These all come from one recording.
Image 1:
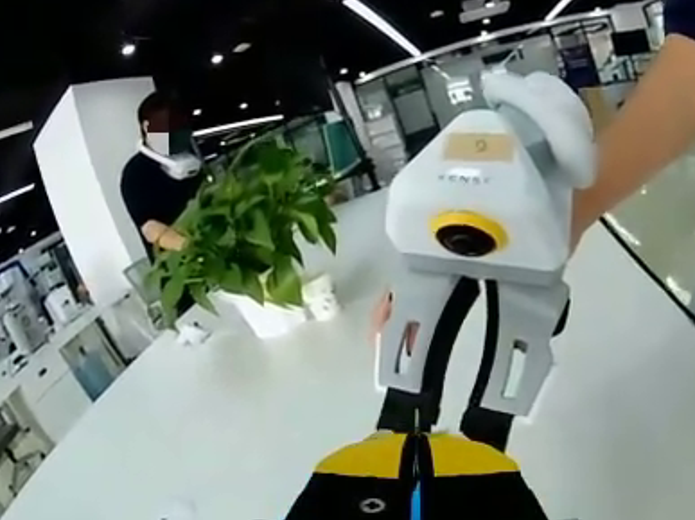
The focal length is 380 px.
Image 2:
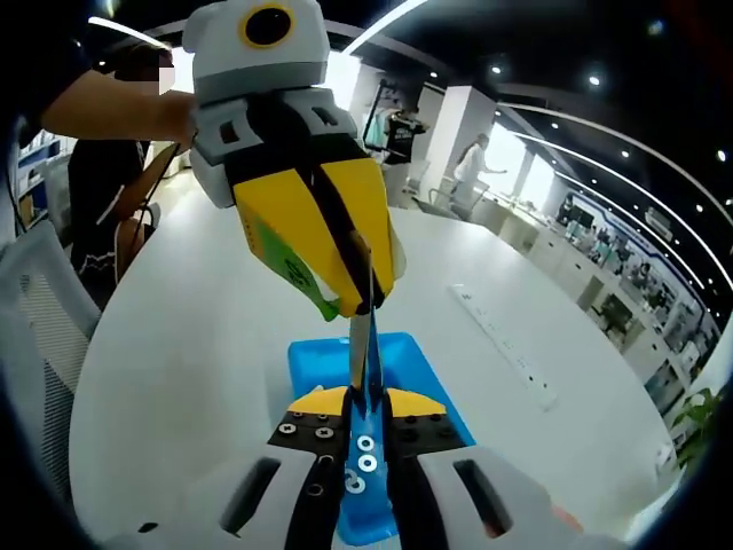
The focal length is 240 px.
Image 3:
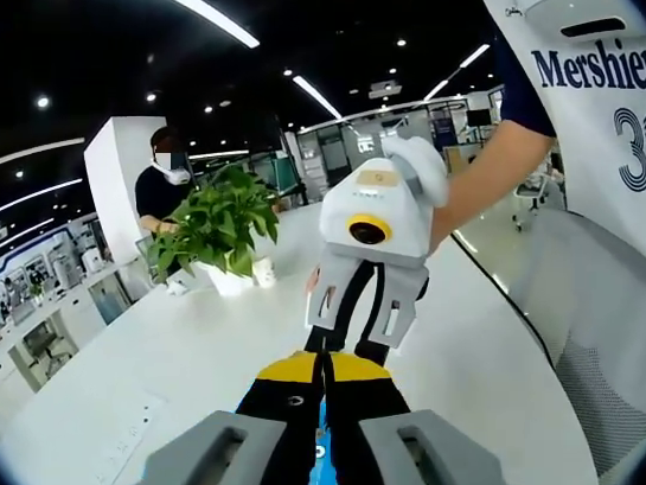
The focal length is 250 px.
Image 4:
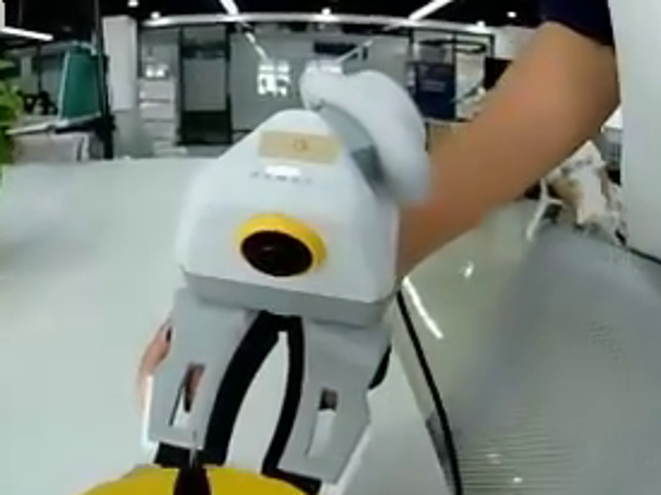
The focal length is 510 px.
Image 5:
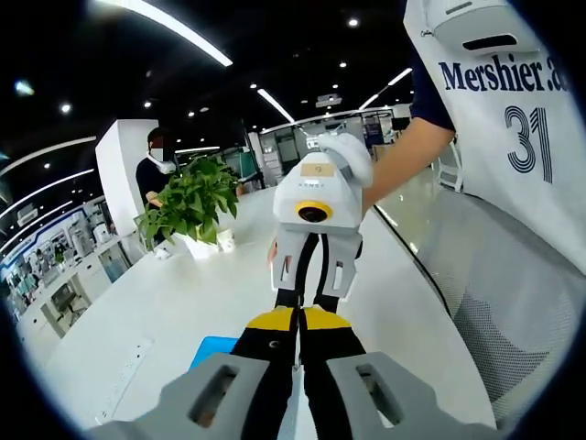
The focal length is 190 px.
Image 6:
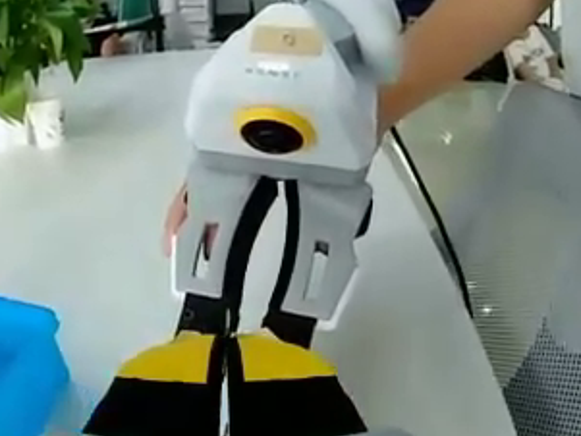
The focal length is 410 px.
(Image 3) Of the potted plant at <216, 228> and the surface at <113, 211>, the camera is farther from the surface at <113, 211>.
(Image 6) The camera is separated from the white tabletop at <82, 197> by 42.9 cm.
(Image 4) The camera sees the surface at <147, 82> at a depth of 478.9 cm.
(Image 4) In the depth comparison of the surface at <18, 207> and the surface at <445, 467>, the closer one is the surface at <445, 467>.
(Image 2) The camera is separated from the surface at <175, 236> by 35.1 cm.
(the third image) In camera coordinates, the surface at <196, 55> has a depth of 207.2 cm.
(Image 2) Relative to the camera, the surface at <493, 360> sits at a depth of 30.9 cm.
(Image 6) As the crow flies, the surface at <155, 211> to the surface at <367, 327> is 25.2 cm.
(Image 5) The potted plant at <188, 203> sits 50.8 cm from the camera.
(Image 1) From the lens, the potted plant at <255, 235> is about 55.6 cm away.
